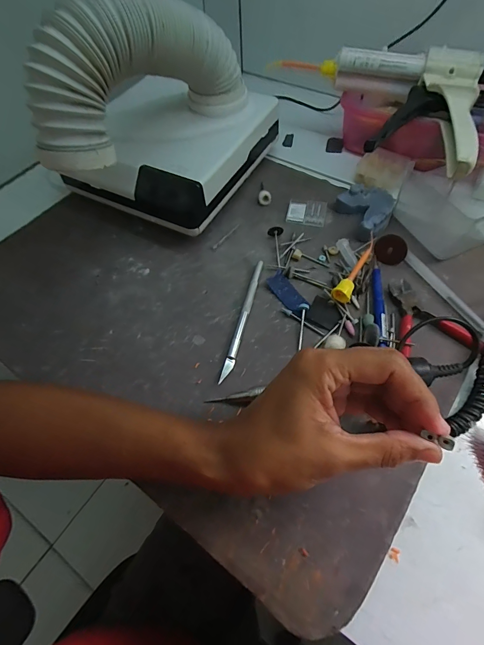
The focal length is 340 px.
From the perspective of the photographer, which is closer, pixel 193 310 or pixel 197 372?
pixel 197 372

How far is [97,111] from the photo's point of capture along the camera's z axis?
26.7 cm

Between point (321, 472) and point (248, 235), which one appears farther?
point (248, 235)

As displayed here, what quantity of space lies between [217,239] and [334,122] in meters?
0.28

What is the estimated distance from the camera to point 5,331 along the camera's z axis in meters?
0.32

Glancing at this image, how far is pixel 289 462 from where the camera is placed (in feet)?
0.62

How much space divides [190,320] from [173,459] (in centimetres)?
14.9

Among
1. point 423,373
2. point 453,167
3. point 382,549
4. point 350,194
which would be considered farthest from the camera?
point 350,194

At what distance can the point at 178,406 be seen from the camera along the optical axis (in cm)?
28.7

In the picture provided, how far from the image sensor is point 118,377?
0.30 meters

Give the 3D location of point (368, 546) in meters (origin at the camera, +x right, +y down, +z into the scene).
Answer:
(0.086, 0.152, 0.229)

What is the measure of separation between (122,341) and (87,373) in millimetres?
41

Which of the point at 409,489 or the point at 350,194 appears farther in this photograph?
the point at 350,194

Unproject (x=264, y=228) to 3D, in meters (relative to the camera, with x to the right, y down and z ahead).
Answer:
(0.026, -0.108, 0.386)

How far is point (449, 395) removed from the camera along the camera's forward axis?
0.918 feet

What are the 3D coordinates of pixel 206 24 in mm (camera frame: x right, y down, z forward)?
(-33, -274, 309)

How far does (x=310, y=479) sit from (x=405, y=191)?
324mm

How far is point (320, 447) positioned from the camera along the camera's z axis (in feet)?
0.61

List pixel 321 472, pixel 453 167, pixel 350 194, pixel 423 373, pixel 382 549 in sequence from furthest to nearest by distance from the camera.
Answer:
pixel 350 194, pixel 453 167, pixel 423 373, pixel 382 549, pixel 321 472

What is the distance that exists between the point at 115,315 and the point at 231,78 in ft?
0.90

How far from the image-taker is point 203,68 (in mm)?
327

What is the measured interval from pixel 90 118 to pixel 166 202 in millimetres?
95

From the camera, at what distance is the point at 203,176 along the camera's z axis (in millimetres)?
332
